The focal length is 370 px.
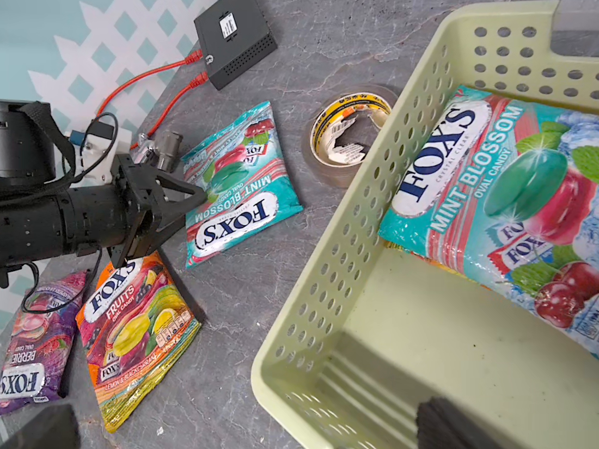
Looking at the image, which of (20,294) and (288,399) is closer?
(288,399)

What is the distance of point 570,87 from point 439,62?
0.09 meters

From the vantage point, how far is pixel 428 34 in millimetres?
405

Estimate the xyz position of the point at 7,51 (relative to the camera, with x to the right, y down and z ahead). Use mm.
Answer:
(-394, -218, 439)

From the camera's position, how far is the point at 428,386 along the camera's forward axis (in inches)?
10.53

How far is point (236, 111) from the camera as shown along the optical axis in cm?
48.0

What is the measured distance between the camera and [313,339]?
274mm

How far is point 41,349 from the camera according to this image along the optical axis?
1.319ft

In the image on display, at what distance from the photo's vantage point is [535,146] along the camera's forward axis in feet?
0.85

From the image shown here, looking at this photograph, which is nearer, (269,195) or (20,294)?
(269,195)

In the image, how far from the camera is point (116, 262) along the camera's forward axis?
1.165 feet

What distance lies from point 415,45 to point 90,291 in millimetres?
474

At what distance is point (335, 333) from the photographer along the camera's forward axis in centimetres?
29.6

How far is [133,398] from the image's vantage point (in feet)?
1.12

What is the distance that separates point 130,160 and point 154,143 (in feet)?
0.52

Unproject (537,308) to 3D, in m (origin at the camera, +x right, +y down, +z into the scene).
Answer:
(0.133, 0.045, 0.232)

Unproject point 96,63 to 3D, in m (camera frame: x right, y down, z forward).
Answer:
(-0.321, -0.236, 0.533)

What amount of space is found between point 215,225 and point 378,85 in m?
0.22

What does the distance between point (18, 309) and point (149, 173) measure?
321mm

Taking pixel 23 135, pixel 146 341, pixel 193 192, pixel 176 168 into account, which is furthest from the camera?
pixel 176 168

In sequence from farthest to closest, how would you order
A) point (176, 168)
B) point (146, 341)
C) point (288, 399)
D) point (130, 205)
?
1. point (176, 168)
2. point (146, 341)
3. point (130, 205)
4. point (288, 399)

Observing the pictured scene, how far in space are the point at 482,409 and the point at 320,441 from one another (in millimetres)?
117

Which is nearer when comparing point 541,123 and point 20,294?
point 541,123
